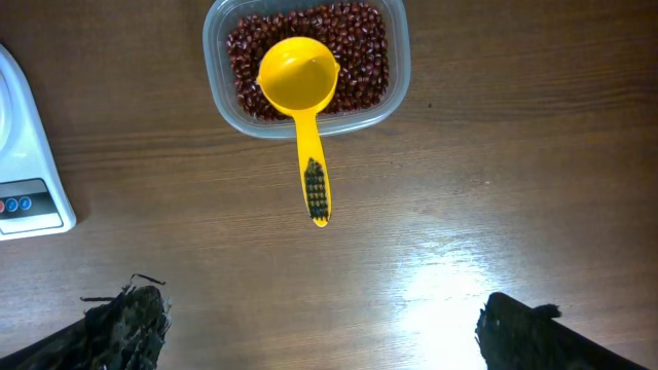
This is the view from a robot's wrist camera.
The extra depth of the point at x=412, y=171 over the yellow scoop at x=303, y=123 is 9.0 centimetres.
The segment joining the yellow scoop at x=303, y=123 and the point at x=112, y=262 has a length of 28.5 centimetres.
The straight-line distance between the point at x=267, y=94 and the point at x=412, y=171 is 17.4 centimetres.
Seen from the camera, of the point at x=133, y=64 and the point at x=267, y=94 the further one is the point at x=133, y=64.
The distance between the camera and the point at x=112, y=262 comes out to 37.5 centimetres.
